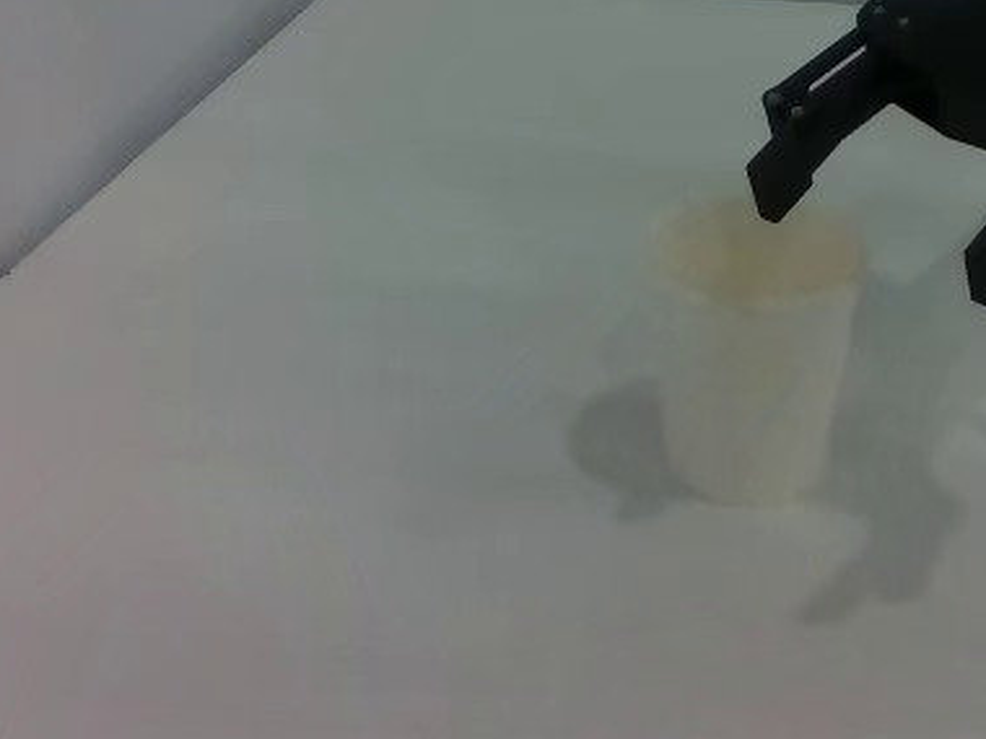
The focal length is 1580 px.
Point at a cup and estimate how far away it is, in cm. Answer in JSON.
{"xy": [756, 356], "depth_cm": 47.1}
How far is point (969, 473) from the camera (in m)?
0.530
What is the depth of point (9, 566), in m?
0.482
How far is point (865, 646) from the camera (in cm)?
45.5
